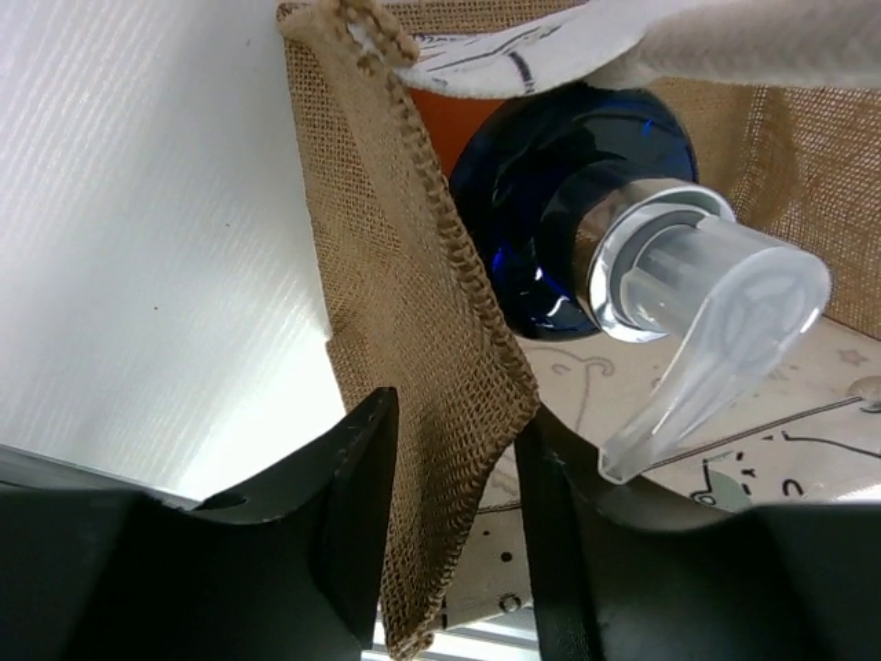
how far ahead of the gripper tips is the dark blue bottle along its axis The dark blue bottle: 0.007 meters.
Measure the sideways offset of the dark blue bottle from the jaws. Roughly 0.018 meters to the right.
